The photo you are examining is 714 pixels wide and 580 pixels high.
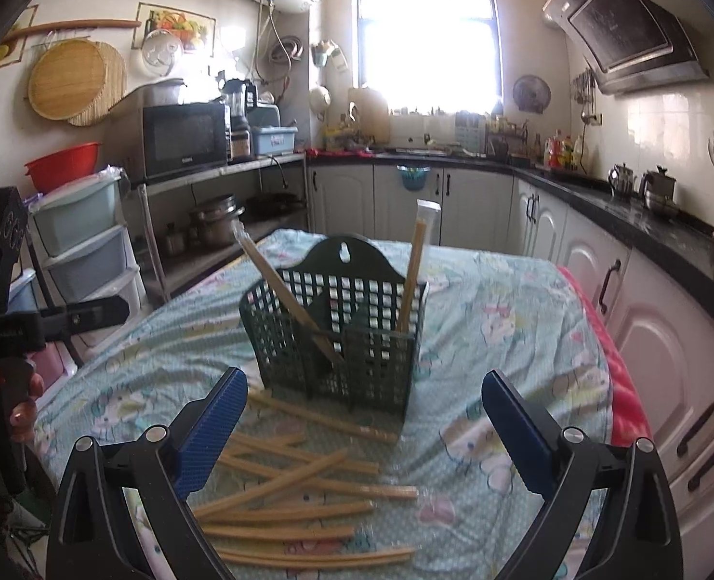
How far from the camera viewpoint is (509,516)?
165mm

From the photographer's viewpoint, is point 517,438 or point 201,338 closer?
point 517,438

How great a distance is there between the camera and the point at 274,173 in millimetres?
1810

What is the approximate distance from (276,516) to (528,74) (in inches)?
98.66

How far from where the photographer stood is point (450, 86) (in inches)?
69.46

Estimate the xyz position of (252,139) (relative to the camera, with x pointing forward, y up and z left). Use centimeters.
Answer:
(127.4, 74.9, 52.3)

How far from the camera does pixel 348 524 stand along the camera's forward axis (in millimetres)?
181

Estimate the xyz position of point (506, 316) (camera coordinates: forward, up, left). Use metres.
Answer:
(0.427, -0.042, -0.237)

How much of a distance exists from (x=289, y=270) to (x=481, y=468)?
28.8cm

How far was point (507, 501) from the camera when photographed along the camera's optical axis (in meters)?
0.179

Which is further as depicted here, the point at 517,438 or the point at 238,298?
the point at 238,298

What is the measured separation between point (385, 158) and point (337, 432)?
160.9 cm

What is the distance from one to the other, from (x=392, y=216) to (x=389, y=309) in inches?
59.94

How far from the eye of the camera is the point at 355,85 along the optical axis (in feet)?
6.315

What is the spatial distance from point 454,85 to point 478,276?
6.548 ft

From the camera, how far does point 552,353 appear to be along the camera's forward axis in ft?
1.076

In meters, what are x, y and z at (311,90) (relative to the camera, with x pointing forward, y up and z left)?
(1.751, 1.422, 0.334)

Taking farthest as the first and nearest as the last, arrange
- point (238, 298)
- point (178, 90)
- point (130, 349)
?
point (178, 90), point (238, 298), point (130, 349)

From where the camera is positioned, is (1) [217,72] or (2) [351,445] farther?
(1) [217,72]

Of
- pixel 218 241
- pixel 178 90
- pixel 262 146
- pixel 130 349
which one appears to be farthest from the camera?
pixel 262 146

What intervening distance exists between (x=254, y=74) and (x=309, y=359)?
2075 mm

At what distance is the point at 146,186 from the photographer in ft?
2.455

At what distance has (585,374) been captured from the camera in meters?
0.286
